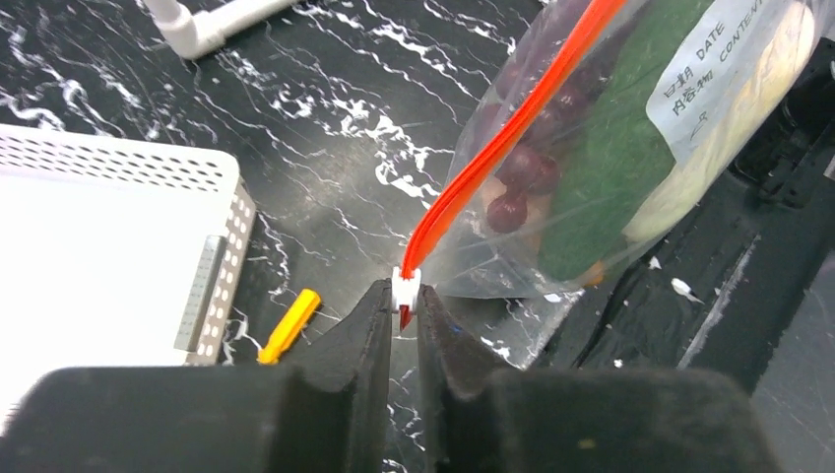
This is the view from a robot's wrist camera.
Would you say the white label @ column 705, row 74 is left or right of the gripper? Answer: right
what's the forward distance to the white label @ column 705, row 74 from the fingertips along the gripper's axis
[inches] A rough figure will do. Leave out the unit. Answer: 3
